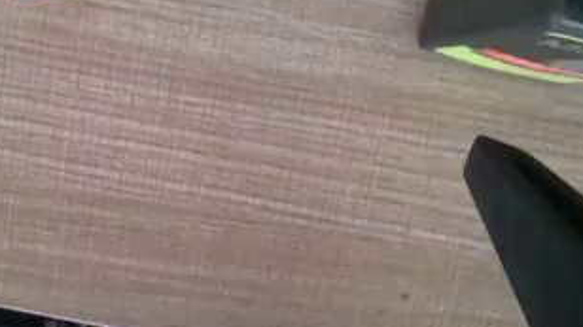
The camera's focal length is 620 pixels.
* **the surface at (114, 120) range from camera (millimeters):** 246
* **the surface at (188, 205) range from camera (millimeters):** 254
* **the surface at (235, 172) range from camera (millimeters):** 255
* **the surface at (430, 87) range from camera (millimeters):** 262
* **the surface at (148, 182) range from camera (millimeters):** 251
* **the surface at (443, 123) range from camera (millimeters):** 264
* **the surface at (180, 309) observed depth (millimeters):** 259
